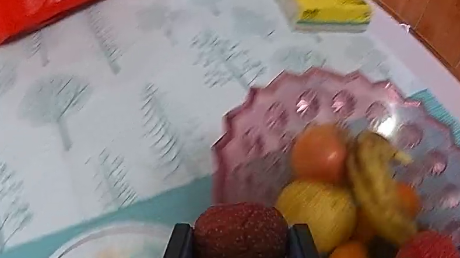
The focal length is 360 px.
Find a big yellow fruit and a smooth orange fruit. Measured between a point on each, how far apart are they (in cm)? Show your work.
Big yellow fruit: at (323, 206), depth ~ 27.5 cm
Smooth orange fruit: at (352, 255), depth ~ 26.4 cm
Gap in the image plane ~ 4.6 cm
Depth gap = 27.5 - 26.4 = 1.1 cm
Total distance = sqrt(gap in the image plane**2 + depth gap**2) = sqrt(4.6**2 + 1.1**2) = 4.7 cm
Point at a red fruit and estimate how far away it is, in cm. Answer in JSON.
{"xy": [429, 250], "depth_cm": 13.5}
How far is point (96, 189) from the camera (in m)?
0.34
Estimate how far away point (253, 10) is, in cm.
55.9
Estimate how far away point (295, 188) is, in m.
0.29
